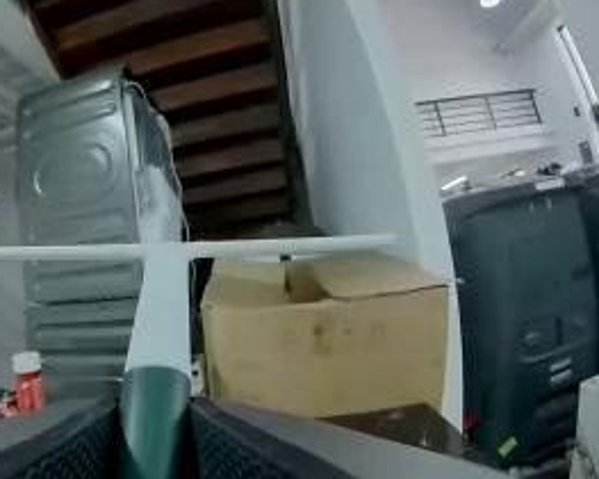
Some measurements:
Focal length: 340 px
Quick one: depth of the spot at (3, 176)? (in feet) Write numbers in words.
Seven feet.
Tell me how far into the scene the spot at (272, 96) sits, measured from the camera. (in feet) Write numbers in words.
Seven feet.
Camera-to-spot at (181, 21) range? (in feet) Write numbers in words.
Five feet.
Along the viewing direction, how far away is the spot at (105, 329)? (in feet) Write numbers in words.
Three feet.
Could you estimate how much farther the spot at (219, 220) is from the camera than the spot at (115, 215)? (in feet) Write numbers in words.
Six feet.
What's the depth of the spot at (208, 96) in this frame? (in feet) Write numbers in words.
Six feet.
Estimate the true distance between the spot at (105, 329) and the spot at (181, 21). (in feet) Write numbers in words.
Five feet.
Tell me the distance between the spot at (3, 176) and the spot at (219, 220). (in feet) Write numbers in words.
Seven feet.
